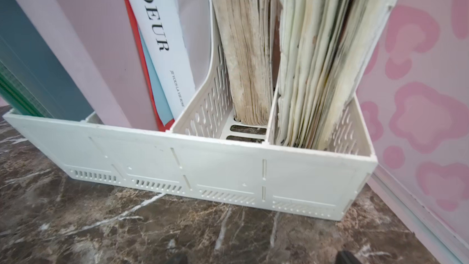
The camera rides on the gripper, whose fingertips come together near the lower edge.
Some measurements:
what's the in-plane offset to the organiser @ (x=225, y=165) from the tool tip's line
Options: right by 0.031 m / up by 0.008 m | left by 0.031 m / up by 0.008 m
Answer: left by 0.031 m / up by 0.008 m
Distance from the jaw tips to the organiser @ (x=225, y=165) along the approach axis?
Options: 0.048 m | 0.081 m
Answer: 0.081 m
